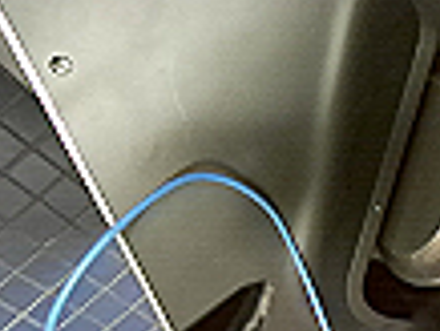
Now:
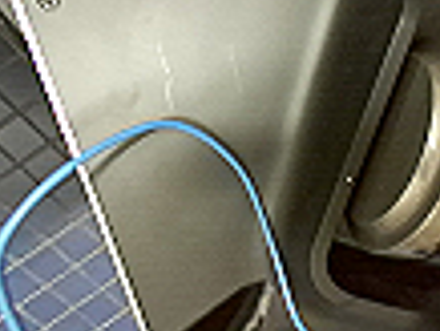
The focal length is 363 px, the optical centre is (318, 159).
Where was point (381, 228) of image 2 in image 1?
[420, 260]
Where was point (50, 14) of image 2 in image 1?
[63, 78]
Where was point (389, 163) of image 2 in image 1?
[420, 193]
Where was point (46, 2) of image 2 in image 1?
[58, 66]
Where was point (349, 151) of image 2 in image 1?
[377, 180]
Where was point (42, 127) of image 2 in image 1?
[56, 159]
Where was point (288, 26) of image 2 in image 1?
[302, 57]
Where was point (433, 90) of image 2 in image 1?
out of view
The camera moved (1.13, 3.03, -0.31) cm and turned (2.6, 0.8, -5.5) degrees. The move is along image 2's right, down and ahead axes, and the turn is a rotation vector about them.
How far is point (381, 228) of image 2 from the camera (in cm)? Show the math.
Match in image 1: (420, 260)
Lens distortion: small
Corrected for the turn = (420, 260) rotated by (-2.6, -0.8, 5.5) degrees = (405, 287)
Disparity in y = 287 - 228 = 59 px
Pixels from centre = 287 - 159 = 128 px
Depth = (focal length * move down - pixels from centre * move ahead) / disparity = (363 * 3.03 - 128 * (-0.31)) / 59 = (1099.89 - (-39.68)) / 59 = 1139.57 / 59 = 19.3 cm
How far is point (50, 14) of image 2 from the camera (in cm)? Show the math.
Match in image 1: (63, 78)
Lens distortion: small
Corrected for the turn = (63, 78) rotated by (-2.6, -0.8, 5.5) degrees = (66, 70)
Disparity in y = 70 - 14 = 56 px
Pixels from centre = 70 - 159 = -89 px
Depth = (focal length * move down - pixels from centre * move ahead) / disparity = (363 * 3.03 - (-89) * (-0.31)) / 56 = (1099.89 - 27.59) / 56 = 1072.3 / 56 = 19.1 cm
